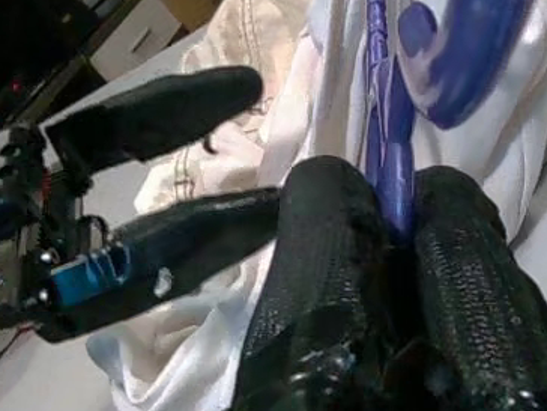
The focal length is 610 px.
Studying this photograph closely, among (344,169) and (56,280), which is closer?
(344,169)

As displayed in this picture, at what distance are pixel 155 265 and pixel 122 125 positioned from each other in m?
0.061

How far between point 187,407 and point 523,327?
214 millimetres

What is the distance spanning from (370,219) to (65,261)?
126mm

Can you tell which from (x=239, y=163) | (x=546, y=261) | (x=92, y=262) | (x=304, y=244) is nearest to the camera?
(x=304, y=244)

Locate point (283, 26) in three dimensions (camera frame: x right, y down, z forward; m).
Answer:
(0.007, -0.126, 0.417)

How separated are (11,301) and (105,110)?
2.75 inches

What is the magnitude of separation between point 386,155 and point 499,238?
20 millimetres

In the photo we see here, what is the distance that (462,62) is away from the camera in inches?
2.26

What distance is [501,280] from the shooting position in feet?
0.212

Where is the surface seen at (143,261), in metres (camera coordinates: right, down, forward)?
(-0.035, 0.015, 0.172)

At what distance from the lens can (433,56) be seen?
59 millimetres

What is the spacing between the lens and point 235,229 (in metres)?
0.175

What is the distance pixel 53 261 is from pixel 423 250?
133mm

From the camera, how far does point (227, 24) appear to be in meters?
0.457

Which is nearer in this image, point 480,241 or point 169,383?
point 480,241

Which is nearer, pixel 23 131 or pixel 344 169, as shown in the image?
pixel 344 169

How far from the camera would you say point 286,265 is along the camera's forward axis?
6.9cm

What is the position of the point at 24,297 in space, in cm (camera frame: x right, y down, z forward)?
(-6.6, 2.4, 17.3)

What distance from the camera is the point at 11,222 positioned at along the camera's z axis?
17.8 centimetres

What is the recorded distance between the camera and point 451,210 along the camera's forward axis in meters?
0.078

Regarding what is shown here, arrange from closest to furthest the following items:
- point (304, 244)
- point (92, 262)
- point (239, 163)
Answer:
point (304, 244)
point (92, 262)
point (239, 163)

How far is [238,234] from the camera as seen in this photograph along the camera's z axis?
0.576ft
